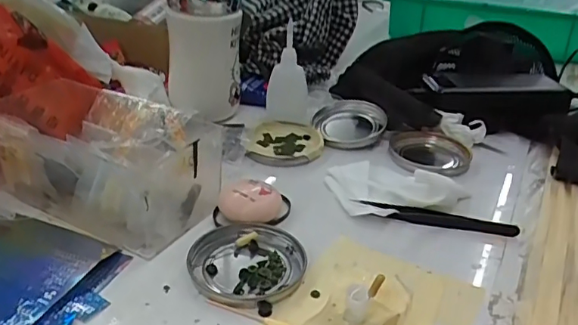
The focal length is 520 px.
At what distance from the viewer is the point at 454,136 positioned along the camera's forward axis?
543mm

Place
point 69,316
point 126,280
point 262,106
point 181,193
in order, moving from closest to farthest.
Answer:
point 69,316
point 126,280
point 181,193
point 262,106

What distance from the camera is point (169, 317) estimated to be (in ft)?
1.04

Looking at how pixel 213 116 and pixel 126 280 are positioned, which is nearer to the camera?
pixel 126 280

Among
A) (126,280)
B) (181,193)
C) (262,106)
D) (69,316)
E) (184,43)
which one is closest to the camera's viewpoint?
(69,316)

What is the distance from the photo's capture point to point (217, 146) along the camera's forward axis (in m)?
0.40

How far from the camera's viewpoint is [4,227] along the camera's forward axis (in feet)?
1.28

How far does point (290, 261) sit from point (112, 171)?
13.7 centimetres

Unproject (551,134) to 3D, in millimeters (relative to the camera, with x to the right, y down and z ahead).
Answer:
(260, -27, 516)

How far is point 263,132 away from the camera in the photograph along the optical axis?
1.778 feet

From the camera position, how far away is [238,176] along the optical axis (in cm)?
46.8

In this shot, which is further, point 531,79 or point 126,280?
point 531,79

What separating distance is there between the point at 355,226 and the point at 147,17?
379 millimetres

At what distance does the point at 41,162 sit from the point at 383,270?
260 mm

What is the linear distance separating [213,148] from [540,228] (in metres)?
0.27

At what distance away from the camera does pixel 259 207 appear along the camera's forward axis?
39.7 centimetres

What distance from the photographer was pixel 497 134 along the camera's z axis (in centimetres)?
58.0

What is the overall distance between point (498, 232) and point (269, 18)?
0.38m

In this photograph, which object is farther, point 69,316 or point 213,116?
point 213,116

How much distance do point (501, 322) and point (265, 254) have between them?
16.1cm

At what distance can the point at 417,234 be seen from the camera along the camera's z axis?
1.365 feet

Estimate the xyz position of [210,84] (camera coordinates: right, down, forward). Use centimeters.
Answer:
(-8.2, -8.2, 54.8)

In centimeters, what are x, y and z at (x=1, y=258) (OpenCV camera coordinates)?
(-19.8, 6.6, 35.8)
